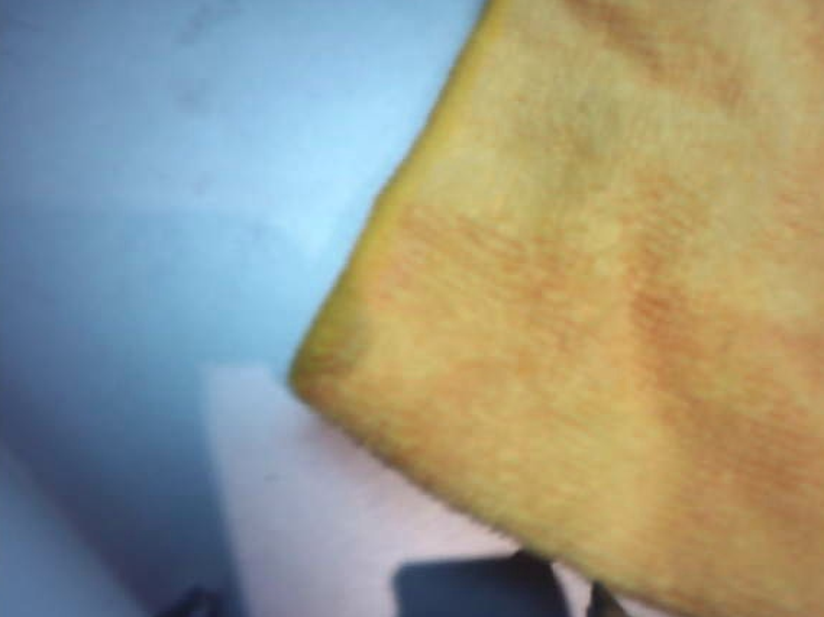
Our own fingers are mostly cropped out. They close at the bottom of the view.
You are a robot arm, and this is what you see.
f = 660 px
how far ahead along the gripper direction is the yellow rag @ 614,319 0.029 m
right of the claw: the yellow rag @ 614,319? Yes
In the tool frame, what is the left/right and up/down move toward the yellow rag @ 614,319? Right 0.033 m; up 0.033 m
